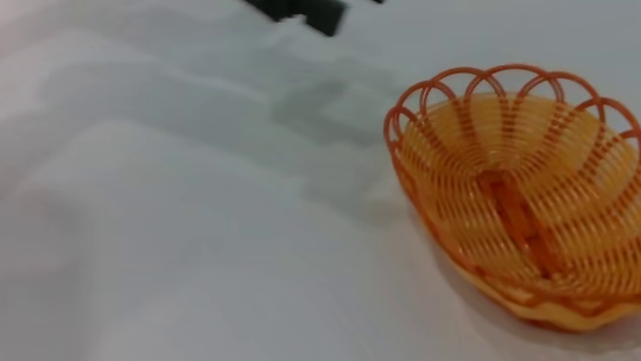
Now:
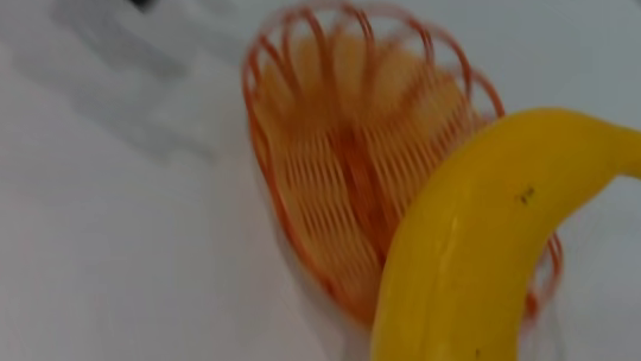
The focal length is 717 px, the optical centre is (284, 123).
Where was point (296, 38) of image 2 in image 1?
[432, 104]
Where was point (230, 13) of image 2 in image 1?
[378, 107]
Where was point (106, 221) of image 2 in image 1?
[287, 268]
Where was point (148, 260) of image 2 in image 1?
[326, 294]
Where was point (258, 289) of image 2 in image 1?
[427, 309]
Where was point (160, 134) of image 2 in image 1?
[326, 201]
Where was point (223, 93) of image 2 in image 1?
[378, 165]
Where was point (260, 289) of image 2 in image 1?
[429, 309]
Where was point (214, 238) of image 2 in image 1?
[381, 273]
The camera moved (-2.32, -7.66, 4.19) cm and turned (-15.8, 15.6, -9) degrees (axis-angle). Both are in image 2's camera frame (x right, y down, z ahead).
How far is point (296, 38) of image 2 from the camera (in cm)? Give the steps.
In image 1: (432, 104)
Lens distortion: small
Corrected for the turn = (432, 104) rotated by (15.8, -15.6, 9) degrees = (253, -90)
Disparity in y = -90 - 38 = -128 px
Pixels from centre = -90 - 123 = -213 px
Depth = (focal length * move down - pixels from centre * move ahead) / disparity = (717 * (-7.66) - (-213) * 4.19) / (-128) = (-5492.22 - (-892.47)) / (-128) = -4599.75 / (-128) = 35.9 cm
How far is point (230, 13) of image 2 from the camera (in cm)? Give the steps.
In image 1: (378, 107)
Lens distortion: small
Corrected for the turn = (378, 107) rotated by (15.8, -15.6, 9) degrees = (199, -98)
Disparity in y = -98 - 13 = -111 px
Pixels from centre = -98 - 123 = -221 px
Depth = (focal length * move down - pixels from centre * move ahead) / disparity = (717 * (-7.66) - (-221) * 4.19) / (-111) = (-5492.22 - (-925.99)) / (-111) = -4566.23 / (-111) = 41.1 cm
